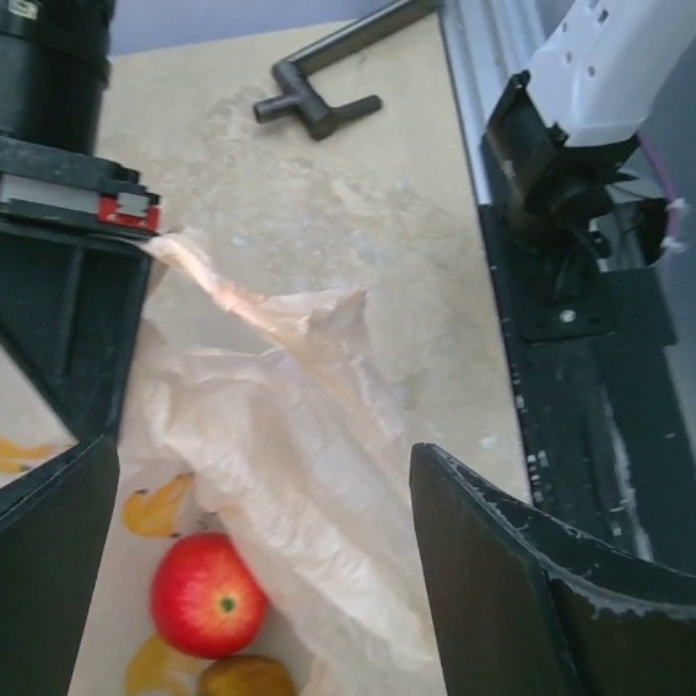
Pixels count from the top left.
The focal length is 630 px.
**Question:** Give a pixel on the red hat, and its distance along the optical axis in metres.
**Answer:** I can't spot any red hat.

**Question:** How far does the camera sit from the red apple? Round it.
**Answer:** 0.38 m

